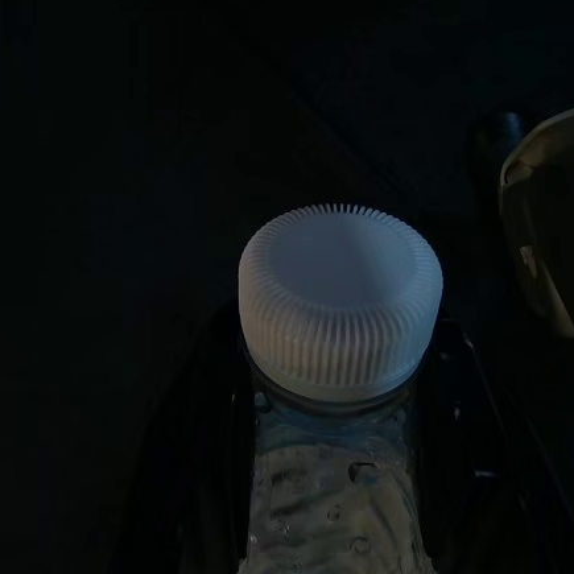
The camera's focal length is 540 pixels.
Q1. How far from the camera would you say the white ribbed cap at (339, 280) is (millimetres)? Return JSON.
A1. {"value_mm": 71}

Q2. Any idea how wide the white ribbed cap at (339, 280) is (millimetres)? Return JSON.
A2. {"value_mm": 27}

